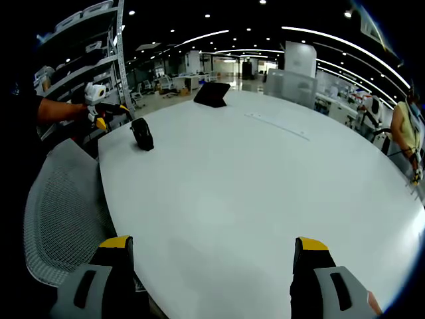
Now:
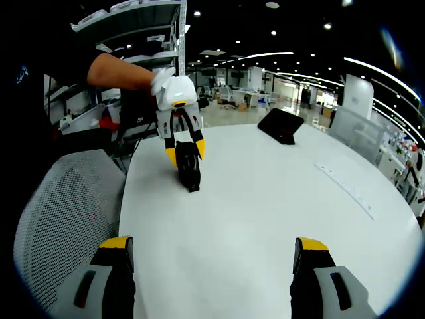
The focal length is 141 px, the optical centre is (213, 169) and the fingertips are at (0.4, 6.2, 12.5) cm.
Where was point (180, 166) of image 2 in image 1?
[137, 136]
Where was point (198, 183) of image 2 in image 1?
[152, 144]
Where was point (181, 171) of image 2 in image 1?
[139, 139]
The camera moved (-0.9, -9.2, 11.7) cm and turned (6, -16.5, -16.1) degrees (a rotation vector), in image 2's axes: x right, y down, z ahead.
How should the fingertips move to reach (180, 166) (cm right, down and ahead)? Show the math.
Match in image 1: (137, 136)
Lens distortion: too large to triangulate
Depth by eye: about 29.0 cm
Right of the camera: about -7.0 cm
Down from the camera: about -0.7 cm
Offset = (right, down, depth) - fingertips = (-7.0, -0.7, 29.0) - (0.4, 6.2, 12.5) = (-7.4, -6.9, 16.5) cm
Between the fingers? no
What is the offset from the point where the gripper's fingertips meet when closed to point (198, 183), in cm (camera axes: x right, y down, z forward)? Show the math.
Match in image 1: (152, 144)
Lens distortion: too large to triangulate
Depth by eye: about 30.1 cm
Right of the camera: about -3.4 cm
Down from the camera: about 3.1 cm
Offset = (right, down, depth) - fingertips = (-3.4, 3.1, 30.1) - (0.4, 6.2, 12.5) = (-3.8, -3.1, 17.6) cm
Between the fingers? no
